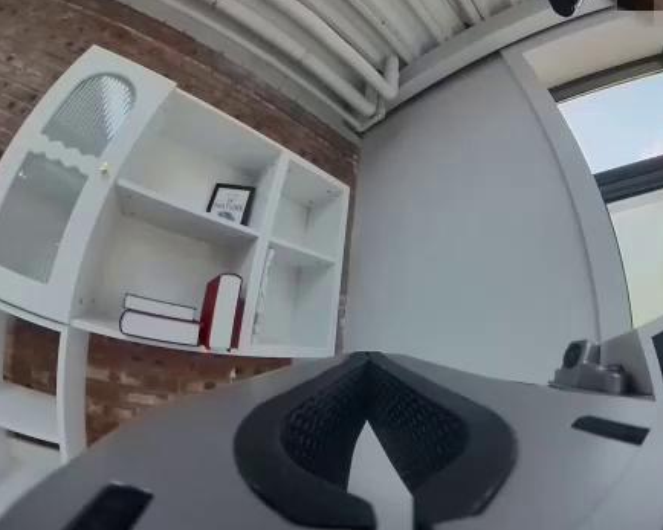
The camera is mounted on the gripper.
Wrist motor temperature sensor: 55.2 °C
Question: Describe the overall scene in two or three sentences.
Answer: A white shelving unit with a glass-paneled door stands against a brick wall, with a few books on one of its shelves. Pipes run beneath a ribbed ceiling, and a plain pale wall leads to a bright window on the right. A grey surface and the dark gripper fill the foreground.

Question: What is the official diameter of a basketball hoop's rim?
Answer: A regulation basketball rim is 18 inches, or about 46 centimetres, in diameter.

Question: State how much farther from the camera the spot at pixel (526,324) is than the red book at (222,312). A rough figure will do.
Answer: 8 centimeters

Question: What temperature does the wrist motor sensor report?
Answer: The wrist motor sensor reports 55.2 °C.

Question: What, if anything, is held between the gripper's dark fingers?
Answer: The gripper does not appear to be holding anything.

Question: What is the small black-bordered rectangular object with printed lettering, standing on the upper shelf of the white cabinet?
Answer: Frame

